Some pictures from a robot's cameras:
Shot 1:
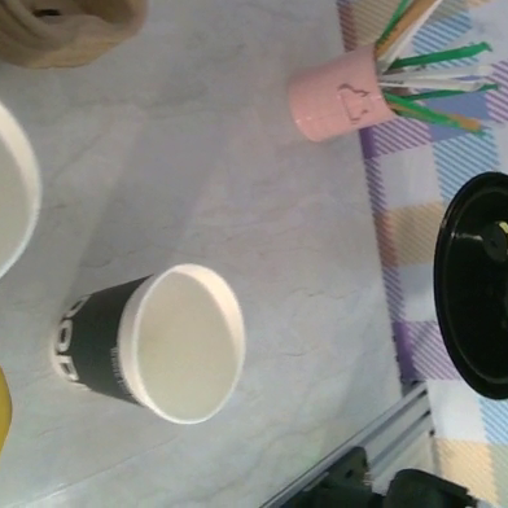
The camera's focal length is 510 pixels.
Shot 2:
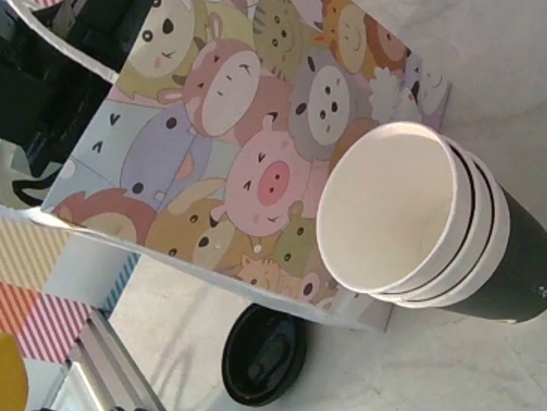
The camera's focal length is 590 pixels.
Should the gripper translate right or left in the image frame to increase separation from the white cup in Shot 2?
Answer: left
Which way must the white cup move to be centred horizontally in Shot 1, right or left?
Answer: right
